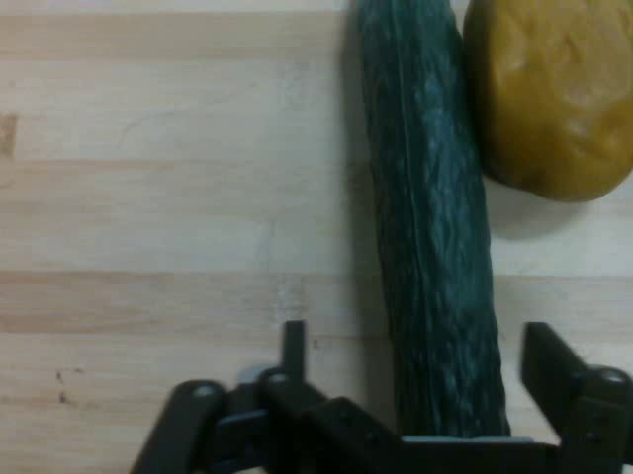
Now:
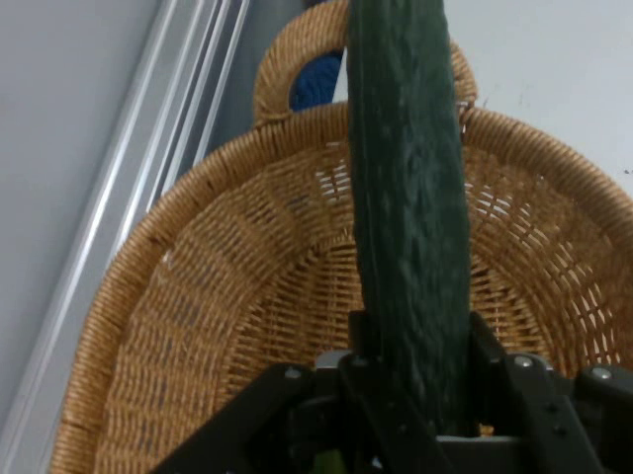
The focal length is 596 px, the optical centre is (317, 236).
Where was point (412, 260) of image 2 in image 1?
moved
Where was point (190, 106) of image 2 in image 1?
out of view
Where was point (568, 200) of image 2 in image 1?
out of view
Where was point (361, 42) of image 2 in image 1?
moved
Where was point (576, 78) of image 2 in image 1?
out of view
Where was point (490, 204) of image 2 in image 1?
out of view
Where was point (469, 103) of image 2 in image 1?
out of view
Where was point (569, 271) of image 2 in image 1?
out of view
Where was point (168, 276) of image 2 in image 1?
out of view
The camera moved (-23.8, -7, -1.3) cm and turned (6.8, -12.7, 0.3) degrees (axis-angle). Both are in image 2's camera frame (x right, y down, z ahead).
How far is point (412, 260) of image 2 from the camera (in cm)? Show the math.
Same point in image 1: it moved, so can't triangulate
Depth by eye: about 14.7 cm
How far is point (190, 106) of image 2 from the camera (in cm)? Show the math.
Same point in image 1: out of view, so can't triangulate
Depth by eye: about 43.8 cm
